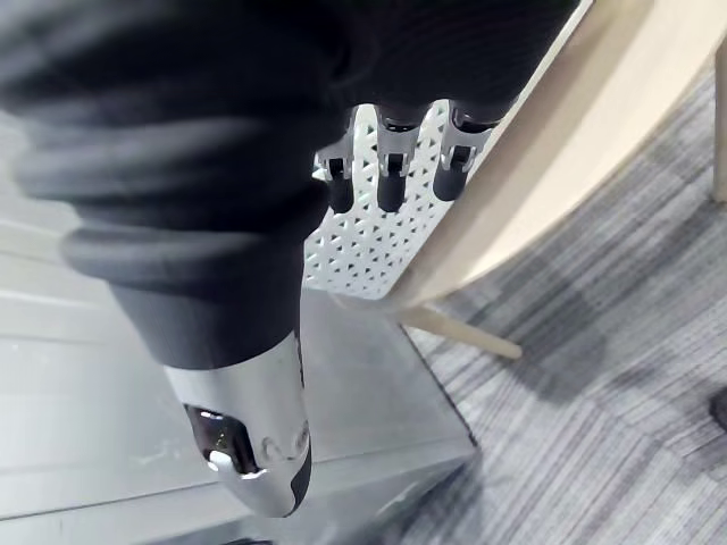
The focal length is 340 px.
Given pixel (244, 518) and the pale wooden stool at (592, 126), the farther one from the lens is pixel (244, 518).
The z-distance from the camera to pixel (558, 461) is 541 millimeters.
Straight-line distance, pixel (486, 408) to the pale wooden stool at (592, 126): 539 millimeters.
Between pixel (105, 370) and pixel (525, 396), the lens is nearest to pixel (105, 370).
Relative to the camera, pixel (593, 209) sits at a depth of 587 millimeters.
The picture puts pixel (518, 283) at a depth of 645 millimeters.
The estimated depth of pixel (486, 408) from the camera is 634 millimeters.
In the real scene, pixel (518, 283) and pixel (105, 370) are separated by 638 millimeters, point to point.
